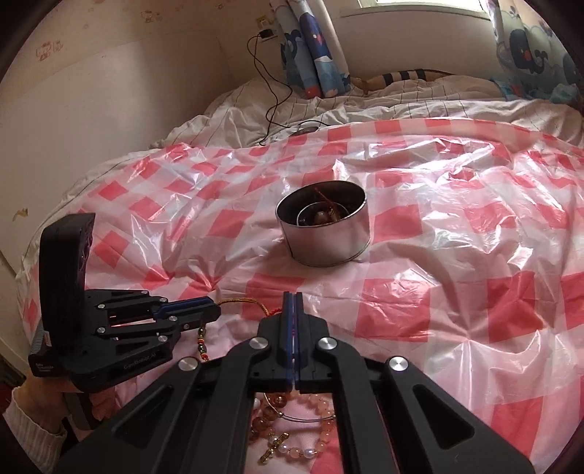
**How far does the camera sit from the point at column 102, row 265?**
10.8 inches

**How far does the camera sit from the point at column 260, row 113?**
27.8 inches

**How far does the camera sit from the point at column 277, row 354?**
3.0 inches

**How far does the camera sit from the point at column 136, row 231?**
12.7 inches

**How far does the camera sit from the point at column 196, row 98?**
31.2 inches

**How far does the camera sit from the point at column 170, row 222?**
14.9 inches

